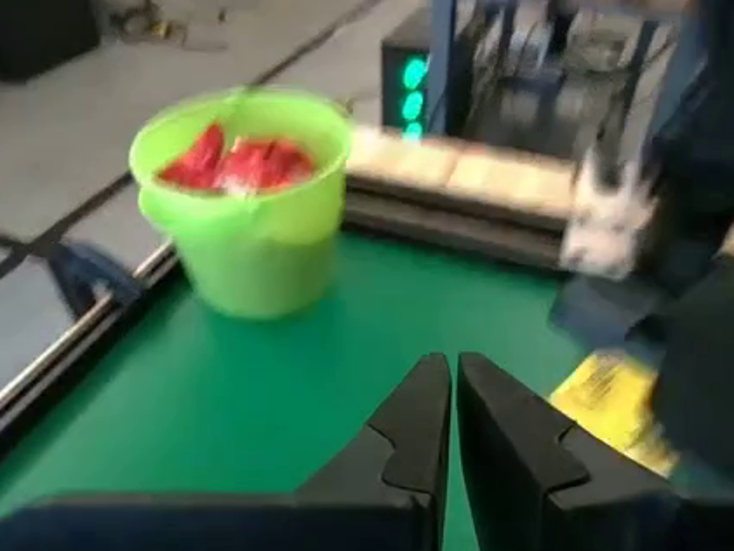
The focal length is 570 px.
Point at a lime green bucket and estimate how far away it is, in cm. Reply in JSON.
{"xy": [253, 242], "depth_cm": 35.2}
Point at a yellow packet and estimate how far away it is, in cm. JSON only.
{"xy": [600, 397], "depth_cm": 35.6}
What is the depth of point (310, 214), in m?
0.36
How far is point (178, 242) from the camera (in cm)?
37.2
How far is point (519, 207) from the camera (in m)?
0.51
